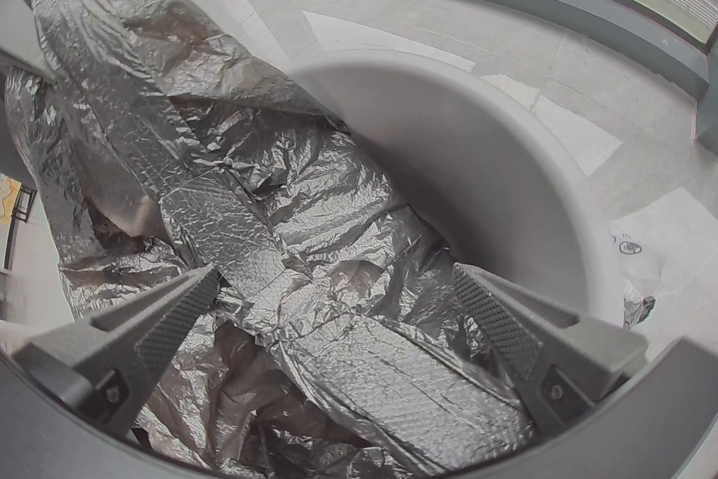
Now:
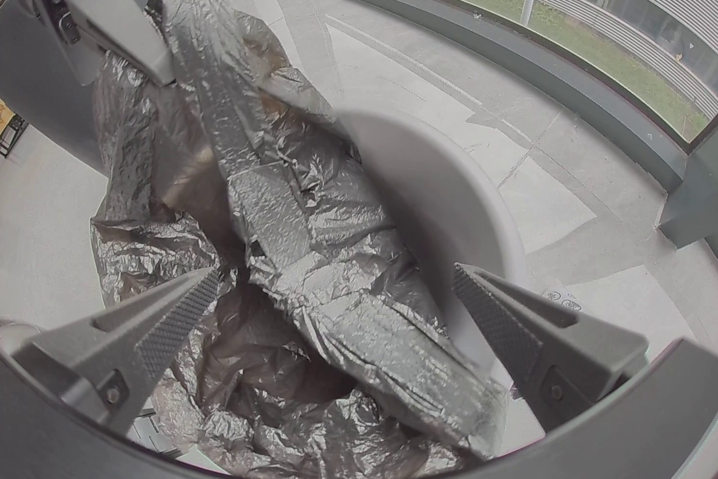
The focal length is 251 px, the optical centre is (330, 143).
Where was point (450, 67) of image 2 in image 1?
[436, 16]
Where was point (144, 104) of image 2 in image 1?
[48, 114]
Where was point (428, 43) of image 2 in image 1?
out of view
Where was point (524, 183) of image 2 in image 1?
[546, 120]
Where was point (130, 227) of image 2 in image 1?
[100, 266]
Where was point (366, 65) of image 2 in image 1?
[347, 36]
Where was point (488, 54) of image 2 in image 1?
out of view
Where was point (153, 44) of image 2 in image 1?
[42, 45]
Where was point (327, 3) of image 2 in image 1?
out of view
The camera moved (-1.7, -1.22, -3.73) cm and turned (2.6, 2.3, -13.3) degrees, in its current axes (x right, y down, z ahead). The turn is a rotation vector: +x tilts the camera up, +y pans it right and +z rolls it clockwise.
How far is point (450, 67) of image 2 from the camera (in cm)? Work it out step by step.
In image 1: (436, 16)
Lens distortion: too large to triangulate
Estimated depth ≈ 48.0 cm
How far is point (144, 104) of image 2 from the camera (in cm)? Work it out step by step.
In image 1: (48, 114)
Lens distortion: too large to triangulate
Estimated depth ≈ 9.6 cm
